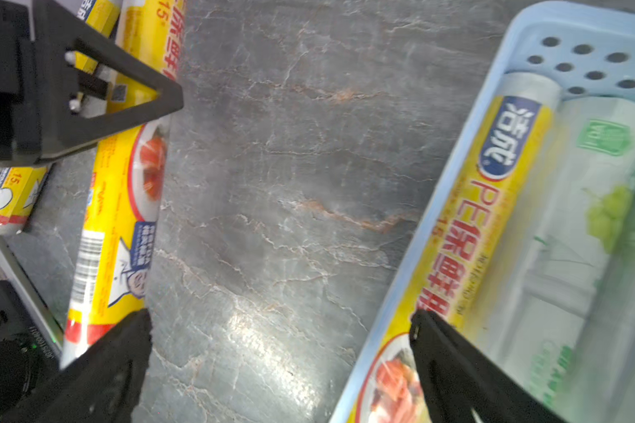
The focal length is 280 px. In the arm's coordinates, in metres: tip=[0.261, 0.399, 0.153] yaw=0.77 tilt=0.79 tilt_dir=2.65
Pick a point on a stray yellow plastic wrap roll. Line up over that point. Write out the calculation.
Stray yellow plastic wrap roll: at (16, 190)
Going straight down, the gripper lands at: (328, 291)
Error right in the image: about -0.339 m
Error up in the image: about 0.088 m
Image right, in the arm's axes = (cos(yaw), sin(yaw)) = (cos(0.77), sin(0.77)) = (0.718, 0.696)
Image up, in the arm's axes = (-sin(yaw), cos(yaw)) = (-0.696, 0.718)
Move = error right * image right + error up * image up = -0.339 * (0.718, 0.696) + 0.088 * (-0.696, 0.718) = (-0.305, -0.173) m
Goal = tip + move = (0.261, 0.399) + (-0.305, -0.173) = (-0.044, 0.226) m
Length of the move = sqrt((-0.305)^2 + (-0.173)^2) = 0.351 m
Already lined up (within 0.02 m)? 0.351 >= 0.02, so no
